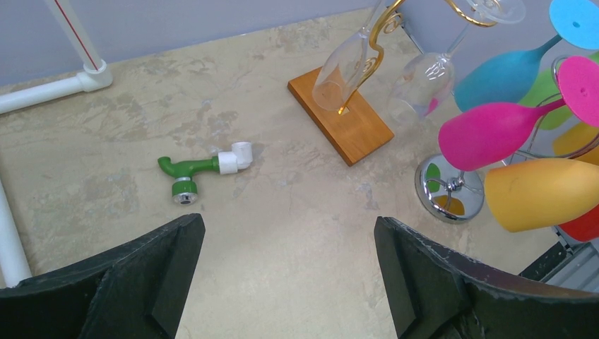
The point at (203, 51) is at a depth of 62.0 cm.
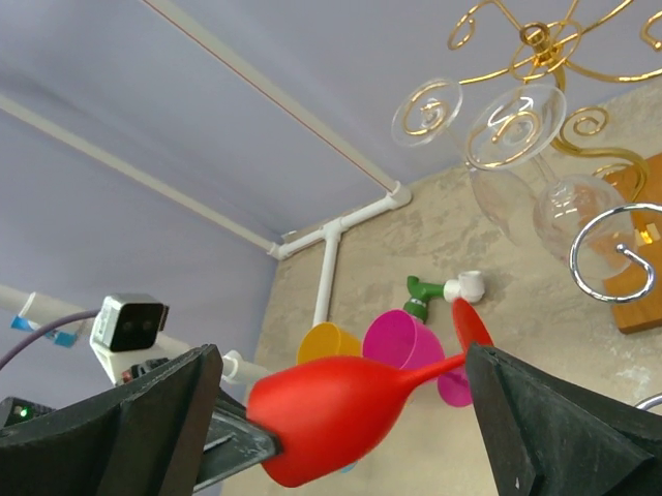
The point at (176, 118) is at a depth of 88.6 cm.
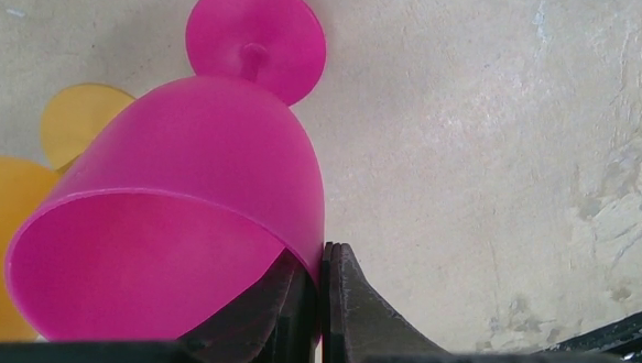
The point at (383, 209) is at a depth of 30.6 cm.
